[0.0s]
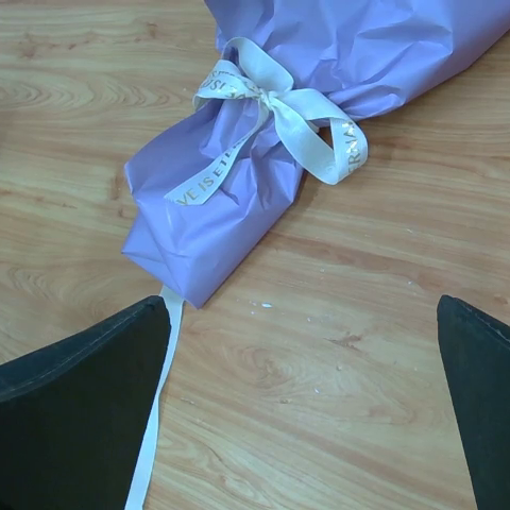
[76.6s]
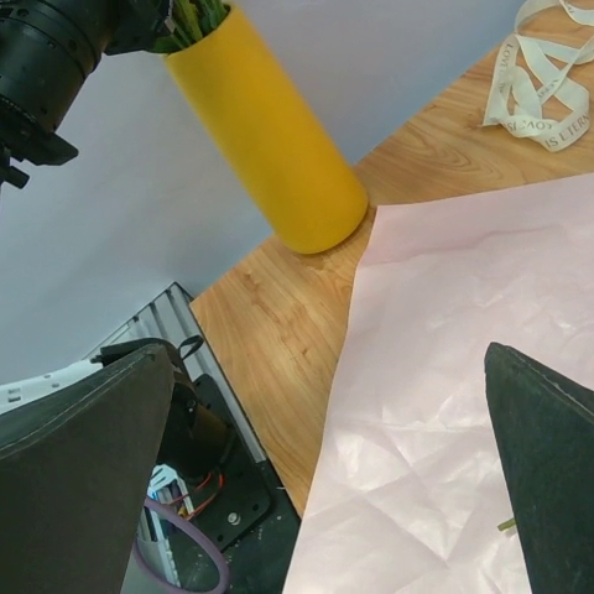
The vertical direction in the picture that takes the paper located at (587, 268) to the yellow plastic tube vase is up.
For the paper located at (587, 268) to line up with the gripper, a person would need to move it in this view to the left.
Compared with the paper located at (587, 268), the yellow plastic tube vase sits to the left in the photo.
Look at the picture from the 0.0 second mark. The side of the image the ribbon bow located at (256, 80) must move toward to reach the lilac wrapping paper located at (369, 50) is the right.
